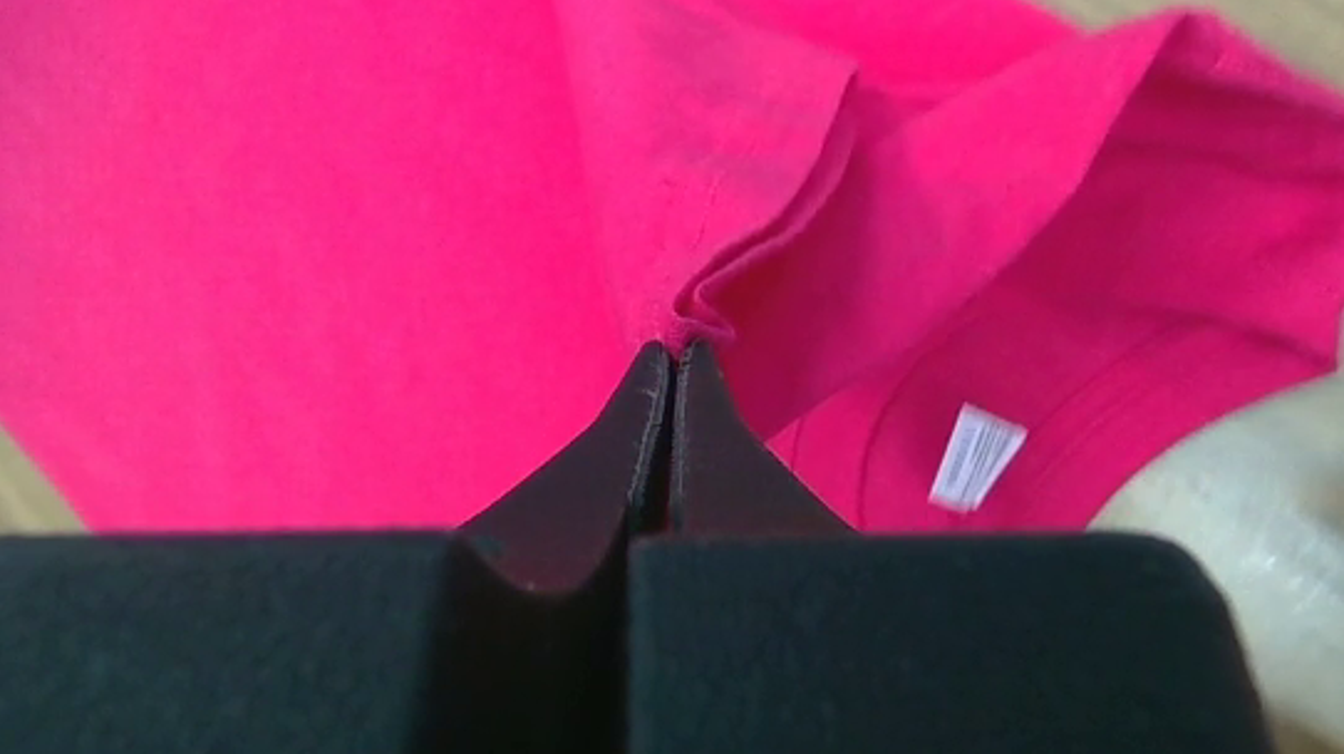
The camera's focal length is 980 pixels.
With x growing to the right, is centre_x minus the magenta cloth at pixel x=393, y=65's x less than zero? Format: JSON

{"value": "no"}

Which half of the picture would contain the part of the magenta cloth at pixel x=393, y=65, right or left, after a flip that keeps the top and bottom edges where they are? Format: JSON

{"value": "right"}

